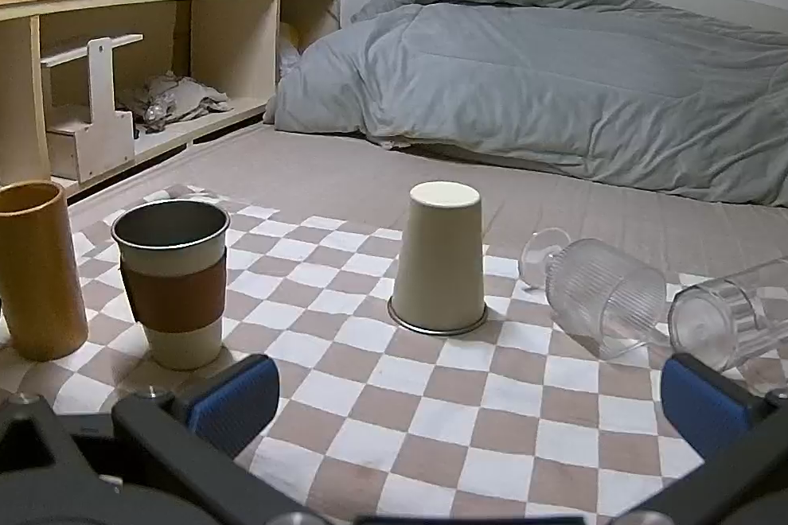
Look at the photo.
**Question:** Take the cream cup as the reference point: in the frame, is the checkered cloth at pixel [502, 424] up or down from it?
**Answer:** down

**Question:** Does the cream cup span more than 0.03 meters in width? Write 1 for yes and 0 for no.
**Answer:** 1

